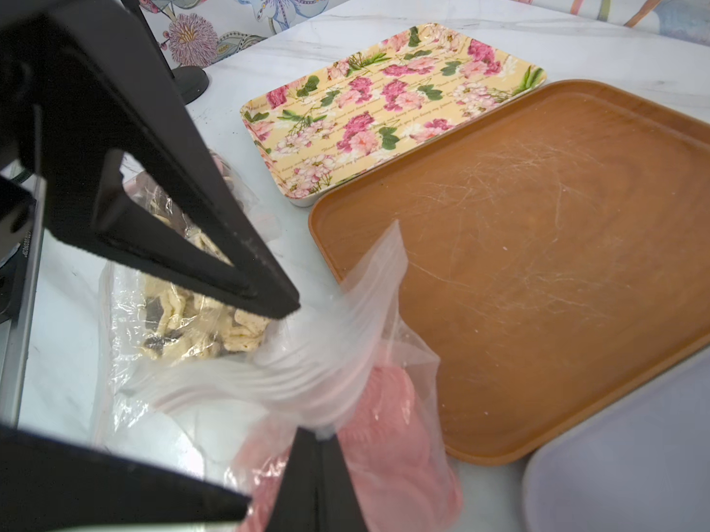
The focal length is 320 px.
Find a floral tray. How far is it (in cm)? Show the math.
Location: (388, 108)
Edges: (263, 161), (489, 45)
Size in the image = sqrt((489 - 263)**2 + (161 - 45)**2) = 254 px
Real size ~ 30.0 cm
Distance = focal length * real size / size in the image = 320 * 30.0 / 254 = 37.8 cm
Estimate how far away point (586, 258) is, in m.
0.220
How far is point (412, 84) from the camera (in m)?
0.390
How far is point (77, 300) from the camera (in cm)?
30.6
